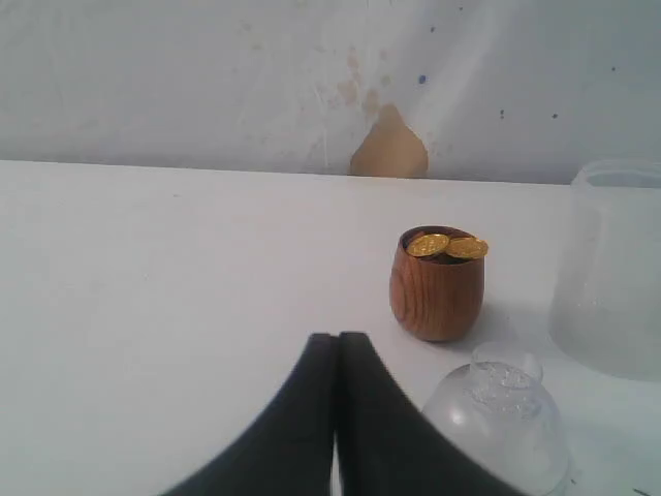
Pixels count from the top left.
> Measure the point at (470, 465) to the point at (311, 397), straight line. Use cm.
2.8 cm
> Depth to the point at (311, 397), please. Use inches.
3.4 in
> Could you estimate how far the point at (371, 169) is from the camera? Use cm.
77.4 cm
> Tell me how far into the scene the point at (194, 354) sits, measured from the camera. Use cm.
40.3 cm
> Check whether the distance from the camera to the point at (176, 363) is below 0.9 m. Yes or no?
Yes
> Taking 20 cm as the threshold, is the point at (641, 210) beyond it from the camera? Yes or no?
Yes
